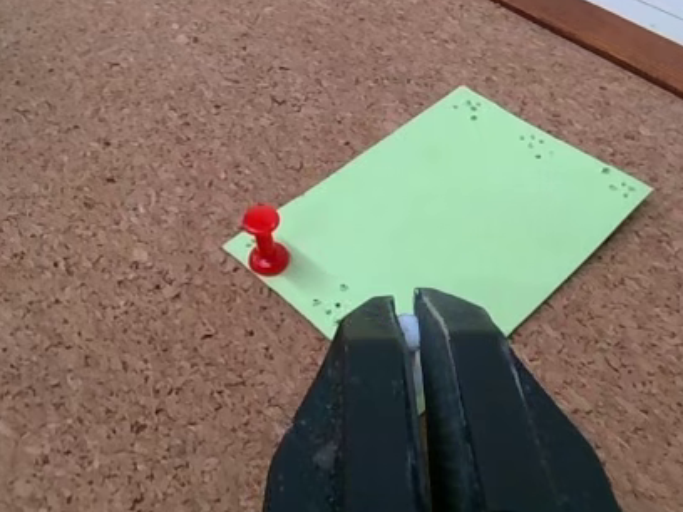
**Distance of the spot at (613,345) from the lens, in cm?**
11.7 centimetres.

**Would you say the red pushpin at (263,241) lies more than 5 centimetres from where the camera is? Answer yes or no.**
Yes.

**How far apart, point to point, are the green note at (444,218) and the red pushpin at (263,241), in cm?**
3.9 centimetres.

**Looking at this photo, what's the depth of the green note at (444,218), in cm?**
13.6 centimetres.

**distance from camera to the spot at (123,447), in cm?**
10.4 centimetres.

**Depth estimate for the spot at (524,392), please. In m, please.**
0.073 metres.

